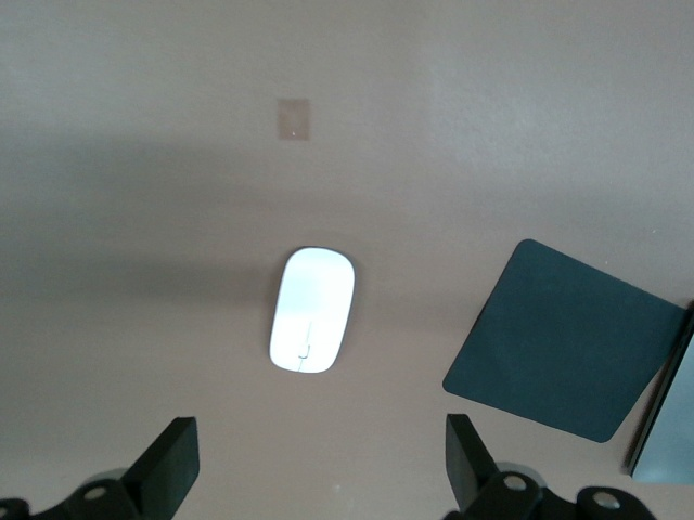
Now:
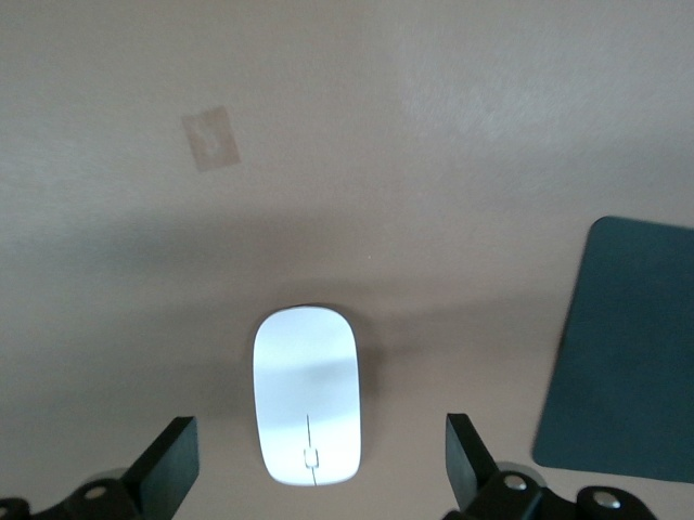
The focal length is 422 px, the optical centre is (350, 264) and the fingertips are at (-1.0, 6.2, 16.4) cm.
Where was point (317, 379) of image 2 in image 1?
[323, 297]
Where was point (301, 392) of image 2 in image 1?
[311, 302]
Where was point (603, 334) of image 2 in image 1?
[507, 314]
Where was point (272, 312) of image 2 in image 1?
[304, 247]
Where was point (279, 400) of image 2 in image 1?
[296, 303]
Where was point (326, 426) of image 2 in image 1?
[321, 330]
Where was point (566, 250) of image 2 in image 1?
[499, 255]
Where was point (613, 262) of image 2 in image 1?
[525, 269]
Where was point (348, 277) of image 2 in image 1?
[360, 237]
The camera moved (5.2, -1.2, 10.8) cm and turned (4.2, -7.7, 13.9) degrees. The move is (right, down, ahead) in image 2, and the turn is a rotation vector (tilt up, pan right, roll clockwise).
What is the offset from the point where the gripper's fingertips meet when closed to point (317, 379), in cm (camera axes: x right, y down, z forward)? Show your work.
Same point in image 1: (323, 297)
Lens distortion: small
With the camera's turn undone = (323, 297) rotated by (-4.2, 7.7, -13.9) degrees = (392, 327)
Parallax in x = 392 − 317 = 75 px
Pixels from centre = 392 − 350 = 42 px
Depth = (focal length × move right − pixels from centre × move ahead) / parallax = (422 × 5.2 − 42 × 10.8) / 75 = (2194.4 − 453.6) / 75 = 1740.8 / 75 = 23.2 cm
Right of the camera = (x − centre x) × depth / focal length = (317 − 350) × 23.2 / 422 = -1.8 cm
Down from the camera = (y − centre y) × depth / focal length = (379 − 264) × 23.2 / 422 = 6.3 cm
Offset = (right, down, depth) − fingertips = (-1.8, 6.3, 23.2) − (-1.0, 6.2, 16.4) = (-0.8, 0.1, 6.8) cm
Between the fingers? no
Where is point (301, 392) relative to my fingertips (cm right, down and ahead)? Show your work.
Same point in image 1: (311, 302)
Lens distortion: small
With the camera's turn undone = (311, 302) rotated by (-4.2, 7.7, -13.9) degrees = (381, 335)
Parallax in x = 381 − 301 = 80 px
Pixels from centre = 381 − 350 = 31 px
Depth = (focal length × move right − pixels from centre × move ahead) / parallax = (422 × 5.2 − 31 × 10.8) / 80 = (2194.4 − 334.8) / 80 = 1859.6 / 80 = 23.2 cm
Right of the camera = (x − centre x) × depth / focal length = (301 − 350) × 23.2 / 422 = -2.7 cm
Down from the camera = (y − centre y) × depth / focal length = (392 − 264) × 23.2 / 422 = 7.0 cm
Offset = (right, down, depth) − fingertips = (-2.7, 7.0, 23.2) − (-1.0, 6.2, 16.4) = (-1.7, 0.8, 6.8) cm
Between the fingers? no
